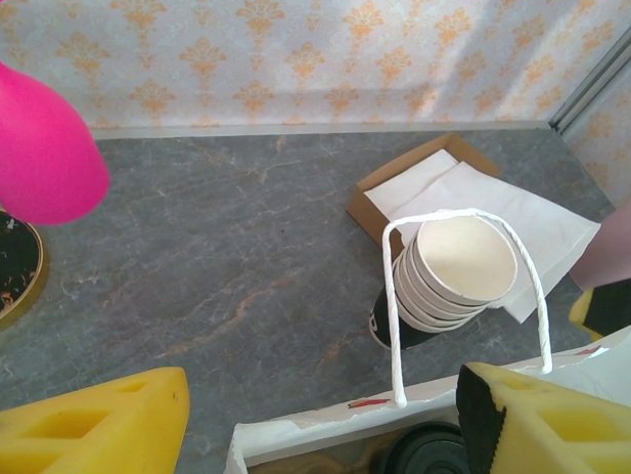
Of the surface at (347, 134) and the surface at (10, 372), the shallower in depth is the surface at (10, 372).
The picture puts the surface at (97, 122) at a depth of 57 centimetres.
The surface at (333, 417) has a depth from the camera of 17 centimetres.
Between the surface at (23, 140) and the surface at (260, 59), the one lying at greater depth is the surface at (260, 59).
